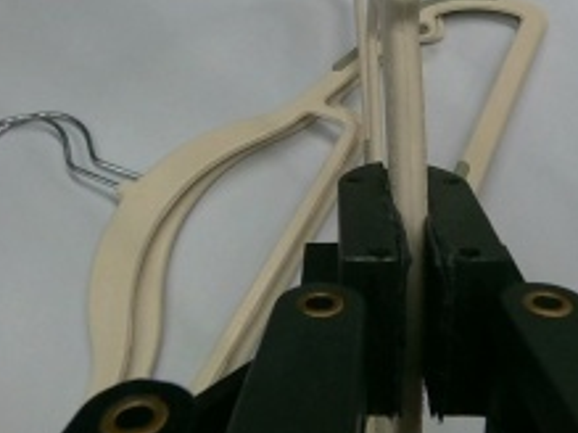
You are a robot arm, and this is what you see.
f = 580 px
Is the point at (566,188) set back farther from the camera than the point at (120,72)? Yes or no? no
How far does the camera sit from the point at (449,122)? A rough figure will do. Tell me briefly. Depth: 269 millimeters.
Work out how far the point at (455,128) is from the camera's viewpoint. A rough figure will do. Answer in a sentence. That's 268 millimeters.
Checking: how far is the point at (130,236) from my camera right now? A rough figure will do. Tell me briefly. Somewhere near 233 millimeters.
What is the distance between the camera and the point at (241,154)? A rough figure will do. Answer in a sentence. The camera is 257 millimeters from the point at (241,154).
